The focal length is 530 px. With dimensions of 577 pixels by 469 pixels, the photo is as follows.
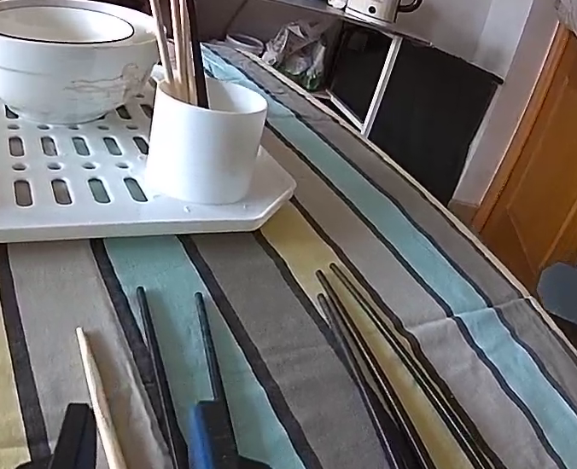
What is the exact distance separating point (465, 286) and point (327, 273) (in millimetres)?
117

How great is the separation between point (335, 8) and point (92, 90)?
1.245 meters

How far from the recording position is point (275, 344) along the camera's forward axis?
248mm

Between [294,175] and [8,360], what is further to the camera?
[294,175]

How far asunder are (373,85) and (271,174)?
1387 millimetres

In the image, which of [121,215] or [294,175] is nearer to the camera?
[121,215]

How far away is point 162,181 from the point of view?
0.305m

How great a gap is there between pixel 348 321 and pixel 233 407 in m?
0.094

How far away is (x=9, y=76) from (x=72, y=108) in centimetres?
5.0

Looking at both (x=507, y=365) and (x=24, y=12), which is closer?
(x=507, y=365)

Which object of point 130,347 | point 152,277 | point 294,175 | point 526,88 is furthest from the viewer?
point 526,88

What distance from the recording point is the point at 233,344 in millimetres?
238

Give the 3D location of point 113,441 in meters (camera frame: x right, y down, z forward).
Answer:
(-0.060, 0.074, 0.170)

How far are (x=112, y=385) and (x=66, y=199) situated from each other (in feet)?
0.422

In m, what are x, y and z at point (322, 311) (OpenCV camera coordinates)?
(0.019, 0.041, 0.284)

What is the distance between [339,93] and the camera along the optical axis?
70.31 inches

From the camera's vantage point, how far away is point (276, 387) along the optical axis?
8.88 inches

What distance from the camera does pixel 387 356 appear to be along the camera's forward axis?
0.890 feet

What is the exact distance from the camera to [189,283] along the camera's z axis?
26.2 cm

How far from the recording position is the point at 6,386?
0.566ft

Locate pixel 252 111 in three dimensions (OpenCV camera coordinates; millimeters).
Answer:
(-20, -76, 321)

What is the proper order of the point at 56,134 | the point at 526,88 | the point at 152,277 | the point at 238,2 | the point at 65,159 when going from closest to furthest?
the point at 152,277, the point at 65,159, the point at 56,134, the point at 238,2, the point at 526,88

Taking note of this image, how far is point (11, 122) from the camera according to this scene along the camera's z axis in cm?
33.8
